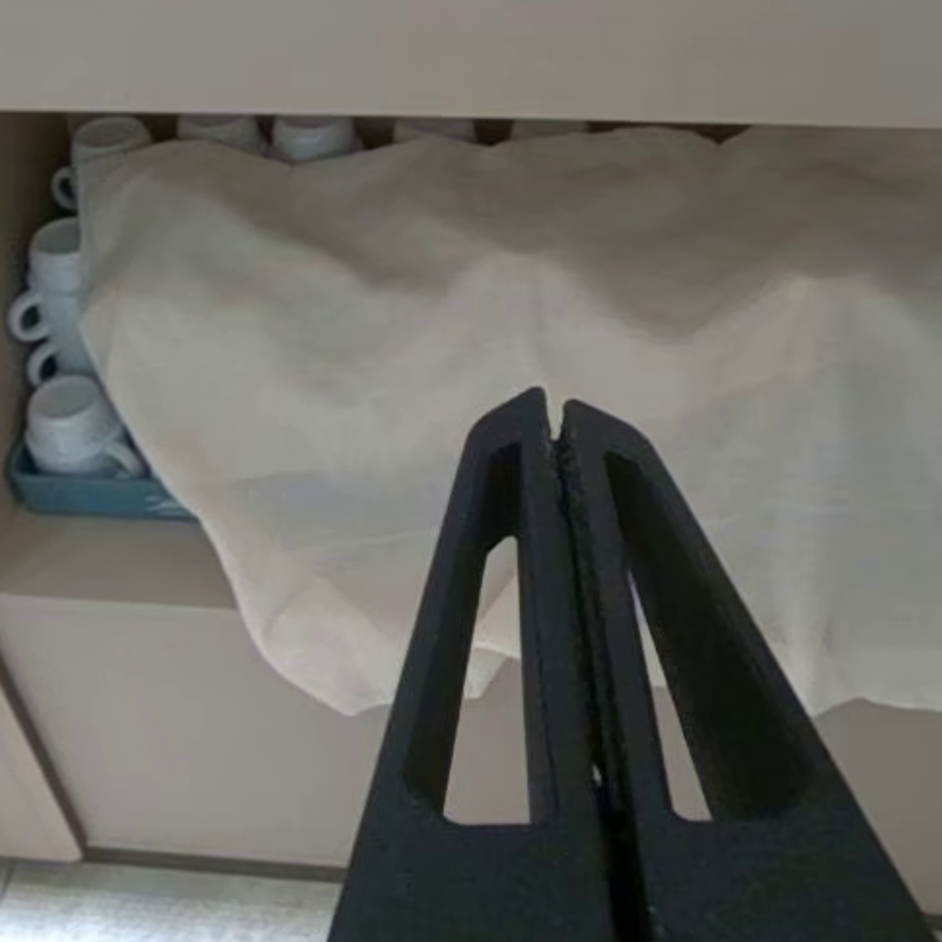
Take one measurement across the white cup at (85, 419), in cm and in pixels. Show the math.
Actual size ≈ 7.0 cm
Edge pixels: (85, 378), (85, 473)
Size in the image = 473 - 378 = 95 px
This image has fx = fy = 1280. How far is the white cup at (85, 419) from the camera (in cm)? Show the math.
Depth = focal length * actual size / size in the image = 1280 * 7.0 / 95 = 94.3 cm
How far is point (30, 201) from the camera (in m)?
0.97
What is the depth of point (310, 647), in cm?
89.4
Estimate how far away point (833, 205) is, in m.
0.84
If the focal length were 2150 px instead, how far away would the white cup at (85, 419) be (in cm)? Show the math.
Depth = focal length * actual size / size in the image = 2150 * 7.0 / 95 = 158.4 cm
